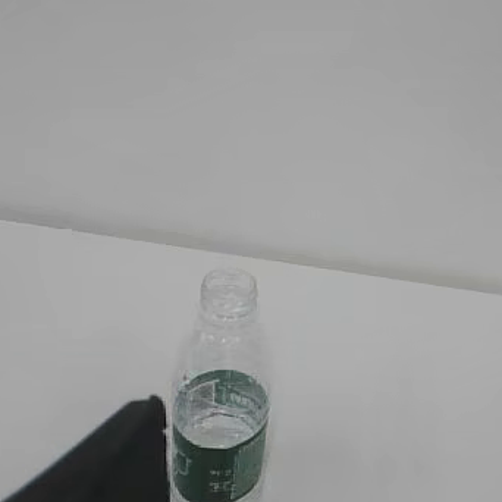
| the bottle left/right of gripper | Left |
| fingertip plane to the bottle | 24.5 cm |
